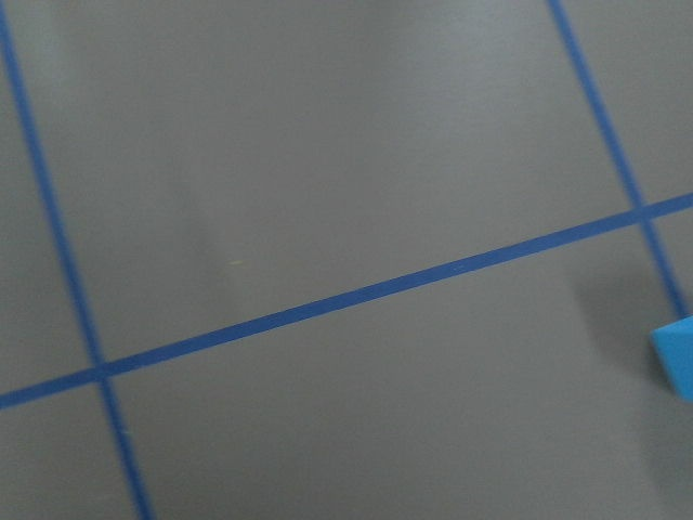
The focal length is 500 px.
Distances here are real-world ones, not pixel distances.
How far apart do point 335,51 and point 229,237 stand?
15.6cm

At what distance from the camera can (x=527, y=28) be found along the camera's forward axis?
1.198 ft

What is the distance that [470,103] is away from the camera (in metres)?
0.361

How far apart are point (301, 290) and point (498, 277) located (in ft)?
0.456

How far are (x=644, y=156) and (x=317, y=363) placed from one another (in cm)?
27.5

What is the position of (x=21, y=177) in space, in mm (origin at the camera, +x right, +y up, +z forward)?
(-235, 61, 362)

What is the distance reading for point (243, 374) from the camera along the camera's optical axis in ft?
1.152

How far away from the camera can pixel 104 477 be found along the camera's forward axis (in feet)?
1.140

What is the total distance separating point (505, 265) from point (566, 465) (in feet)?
0.468

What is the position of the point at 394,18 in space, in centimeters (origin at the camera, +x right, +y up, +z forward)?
(3.5, 17.8, 36.7)

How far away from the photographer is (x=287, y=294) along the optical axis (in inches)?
13.96

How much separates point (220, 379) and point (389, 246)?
0.151 meters

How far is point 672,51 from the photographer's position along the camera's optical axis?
362 mm

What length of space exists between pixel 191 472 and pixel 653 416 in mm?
322

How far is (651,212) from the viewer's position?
1.165 ft

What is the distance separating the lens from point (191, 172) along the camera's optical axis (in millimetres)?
362

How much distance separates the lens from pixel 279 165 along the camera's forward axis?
0.361 metres

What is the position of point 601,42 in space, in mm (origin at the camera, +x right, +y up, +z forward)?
(185, 159, 363)
